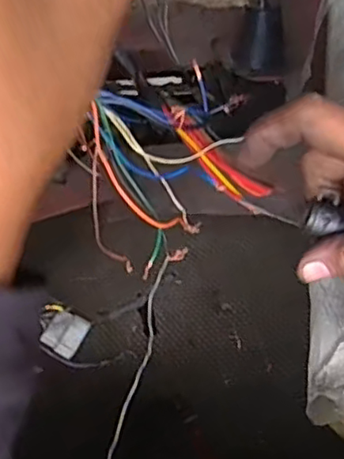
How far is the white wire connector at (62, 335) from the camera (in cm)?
48.3
